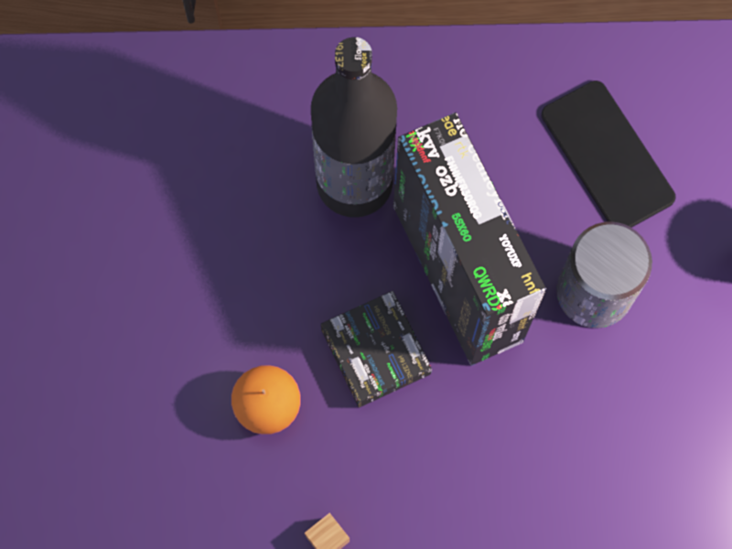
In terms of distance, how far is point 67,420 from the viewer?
1467 millimetres

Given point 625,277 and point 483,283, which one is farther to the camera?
point 625,277

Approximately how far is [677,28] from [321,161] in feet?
1.39

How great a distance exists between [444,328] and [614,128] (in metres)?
0.27

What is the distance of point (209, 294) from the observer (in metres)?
1.50

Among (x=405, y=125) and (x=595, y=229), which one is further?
(x=405, y=125)

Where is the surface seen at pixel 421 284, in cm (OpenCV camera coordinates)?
(5.4, 0.9, 150.5)

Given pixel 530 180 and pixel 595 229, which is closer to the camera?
pixel 595 229

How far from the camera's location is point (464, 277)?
1324 mm

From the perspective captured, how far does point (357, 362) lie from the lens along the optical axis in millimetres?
1455

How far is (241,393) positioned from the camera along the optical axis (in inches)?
55.94

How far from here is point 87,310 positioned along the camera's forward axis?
1.50m

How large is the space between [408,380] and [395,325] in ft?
0.17

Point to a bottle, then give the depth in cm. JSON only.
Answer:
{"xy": [354, 134], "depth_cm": 133.1}

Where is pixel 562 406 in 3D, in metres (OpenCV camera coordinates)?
(0.186, 0.125, 1.472)

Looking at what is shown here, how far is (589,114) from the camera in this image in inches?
60.89

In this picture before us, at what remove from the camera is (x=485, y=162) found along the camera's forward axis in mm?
1541

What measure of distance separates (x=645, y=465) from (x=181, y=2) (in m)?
1.08

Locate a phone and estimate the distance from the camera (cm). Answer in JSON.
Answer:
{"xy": [608, 155], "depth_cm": 153.5}
